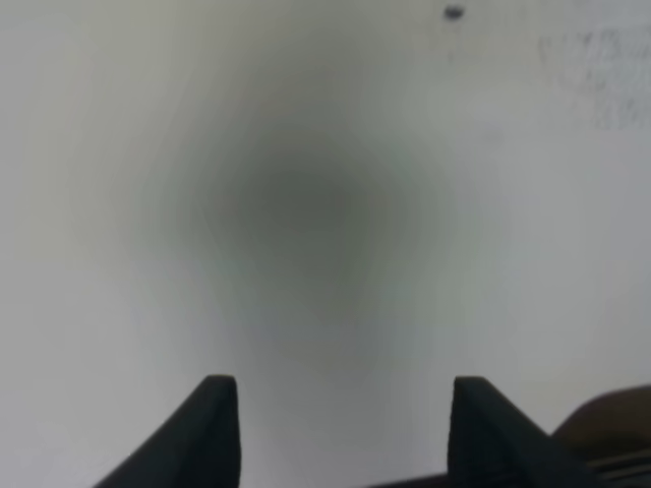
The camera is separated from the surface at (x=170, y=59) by 34.8 cm.
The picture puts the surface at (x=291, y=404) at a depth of 31.7 cm.
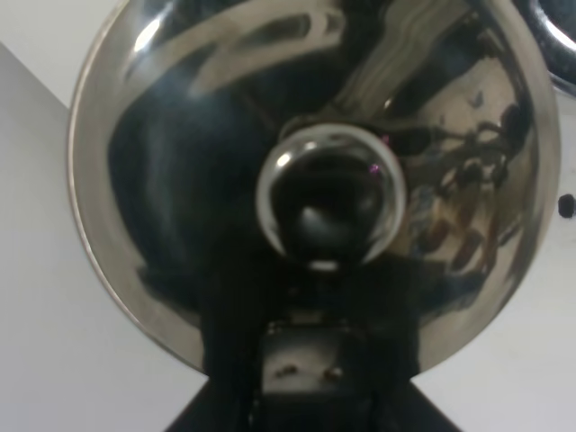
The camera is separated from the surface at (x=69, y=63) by 35.3 cm.
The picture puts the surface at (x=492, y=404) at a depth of 34.7 cm.
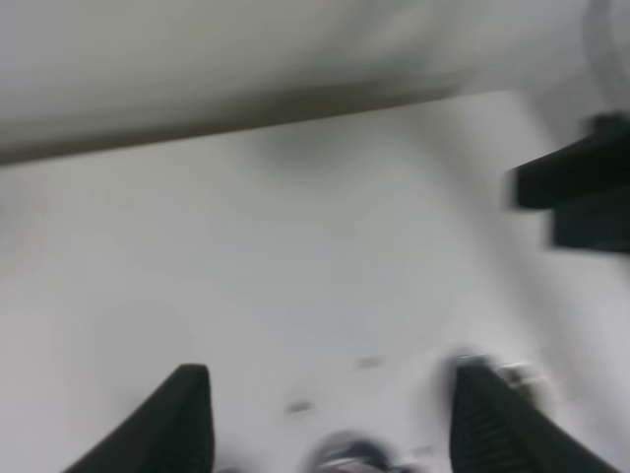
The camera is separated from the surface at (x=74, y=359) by 29.9 cm.
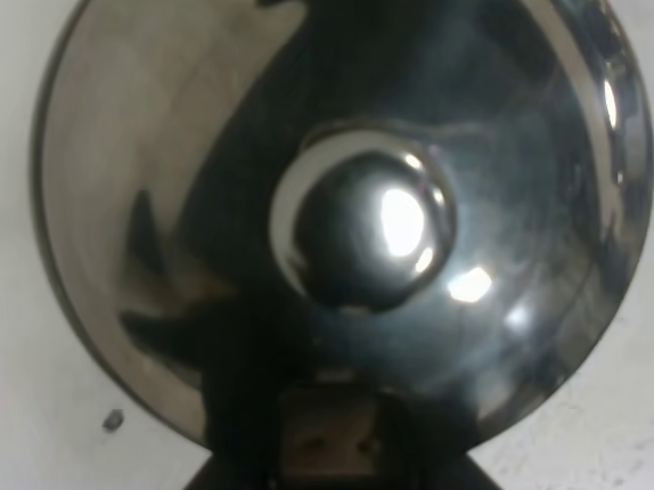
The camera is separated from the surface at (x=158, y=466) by 24.8 cm.
